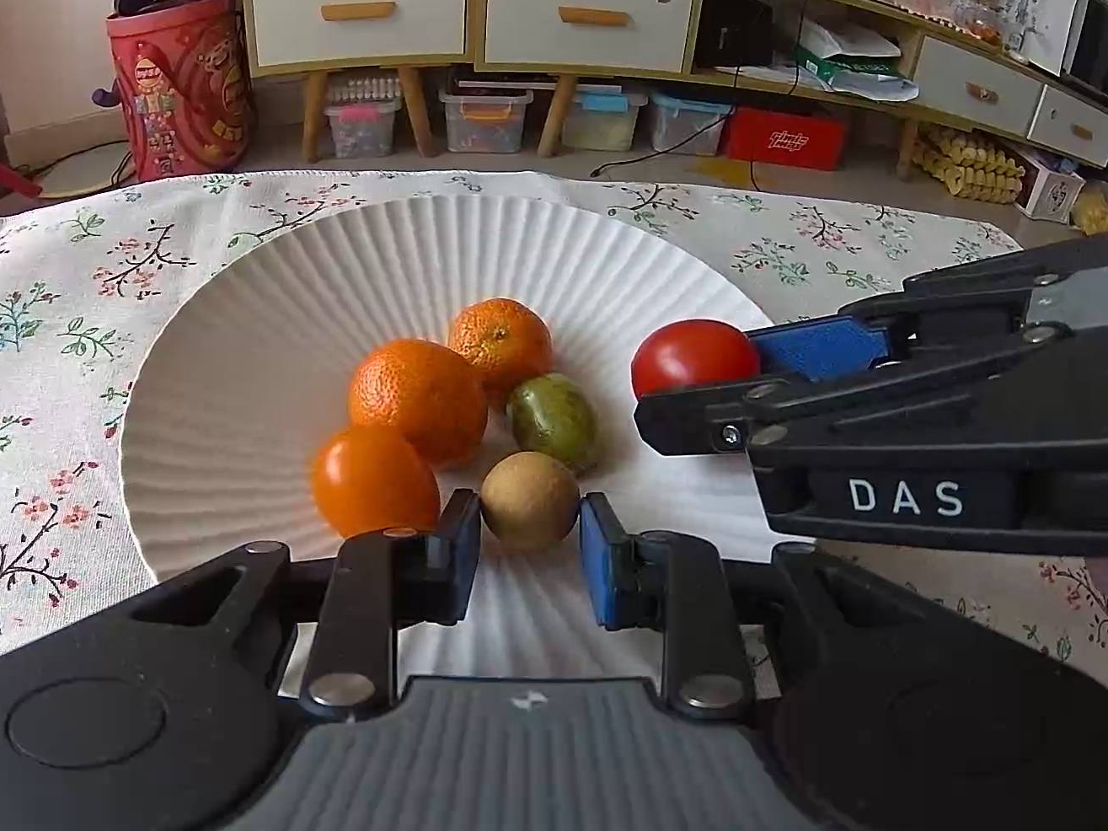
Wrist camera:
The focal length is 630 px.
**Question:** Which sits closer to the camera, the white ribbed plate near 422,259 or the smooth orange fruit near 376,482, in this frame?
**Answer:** The smooth orange fruit

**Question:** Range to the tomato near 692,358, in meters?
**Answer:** Approx. 0.17 m

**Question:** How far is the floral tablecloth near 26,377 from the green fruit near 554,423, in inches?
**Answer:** Approx. 9 in

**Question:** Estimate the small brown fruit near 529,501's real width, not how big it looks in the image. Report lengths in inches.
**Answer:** Approx. 1 in

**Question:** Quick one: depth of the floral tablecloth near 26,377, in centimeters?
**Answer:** Approx. 21 cm

